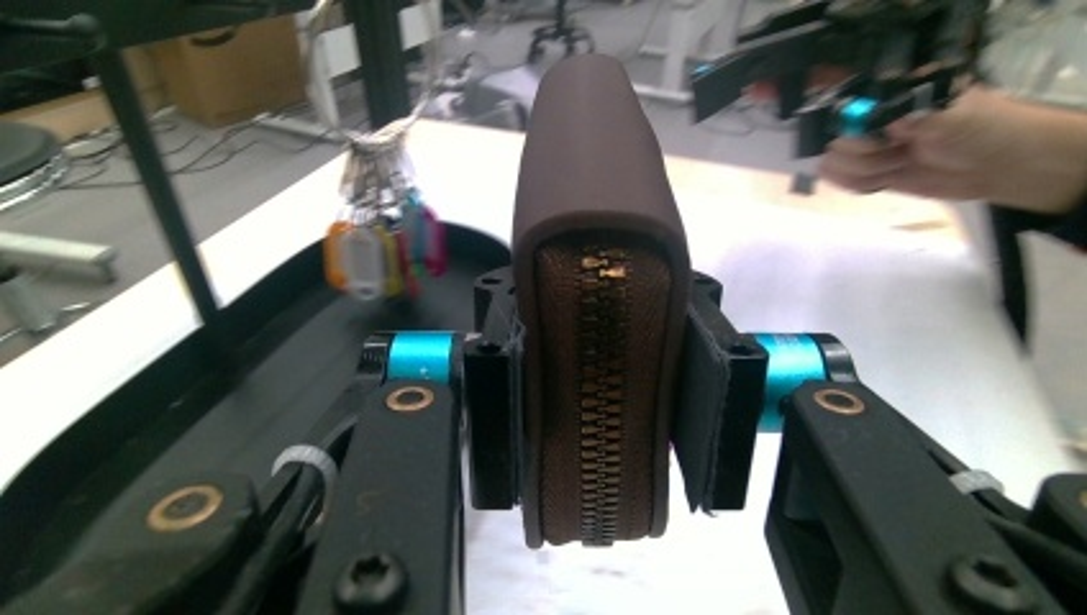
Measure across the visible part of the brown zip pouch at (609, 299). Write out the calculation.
Physical size ~ 2.6 cm
Endpoints: (516, 299), (685, 299)
Apparent size = 685 - 516 = 169 px
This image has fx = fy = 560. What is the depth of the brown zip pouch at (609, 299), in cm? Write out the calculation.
Depth = focal length * physical size / apparent size = 560 * 2.6 / 169 = 8.6 cm
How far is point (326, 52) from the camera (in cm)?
192.5
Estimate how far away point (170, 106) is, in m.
2.29
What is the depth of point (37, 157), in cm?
80.9
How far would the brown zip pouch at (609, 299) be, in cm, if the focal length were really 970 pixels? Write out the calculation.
Depth = focal length * physical size / apparent size = 970 * 2.6 / 169 = 14.9 cm
